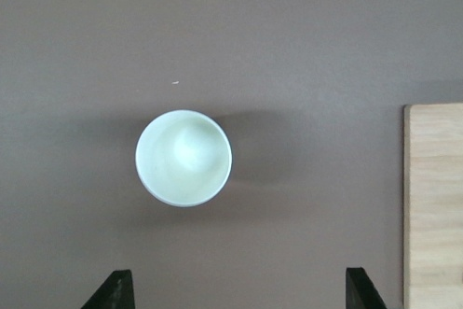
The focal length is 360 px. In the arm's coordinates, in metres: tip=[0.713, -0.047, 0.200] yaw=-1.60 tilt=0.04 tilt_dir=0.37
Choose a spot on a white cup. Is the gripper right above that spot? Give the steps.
White cup: pixel (183, 156)
Going straight down, the gripper lands at: (253, 186)
Offset right in the picture ≈ -0.070 m
Offset up in the picture ≈ 0.032 m
Picture right, in the arm's axes = (cos(yaw), sin(yaw)) = (cos(-1.60), sin(-1.60)) = (-0.029, -1.000)
Picture up, in the arm's axes = (-sin(yaw), cos(yaw)) = (1.000, -0.029)
Move = offset right * picture right + offset up * picture up = -0.070 * (-0.029, -1.000) + 0.032 * (1.000, -0.029) = (0.034, 0.069) m
Target = tip + move = (0.713, -0.047) + (0.034, 0.069) = (0.747, 0.022) m
Distance to move = sqrt(0.034^2 + 0.069^2) = 0.077 m
Lined up (within 0.02 m)? 0.077 >= 0.02, so no
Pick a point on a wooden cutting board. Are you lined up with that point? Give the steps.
Wooden cutting board: pixel (448, 137)
Going straight down, the gripper lands at: (253, 186)
Offset right in the picture ≈ 0.190 m
Offset up in the picture ≈ 0.049 m
Picture right, in the arm's axes = (cos(yaw), sin(yaw)) = (cos(-1.60), sin(-1.60)) = (-0.029, -1.000)
Picture up, in the arm's axes = (-sin(yaw), cos(yaw)) = (1.000, -0.029)
Move = offset right * picture right + offset up * picture up = 0.190 * (-0.029, -1.000) + 0.049 * (1.000, -0.029) = (0.043, -0.191) m
Target = tip + move = (0.713, -0.047) + (0.043, -0.191) = (0.756, -0.238) m
Distance to move = sqrt(0.043^2 + (-0.191)^2) = 0.196 m
Lined up (within 0.02 m)? 0.196 >= 0.02, so no
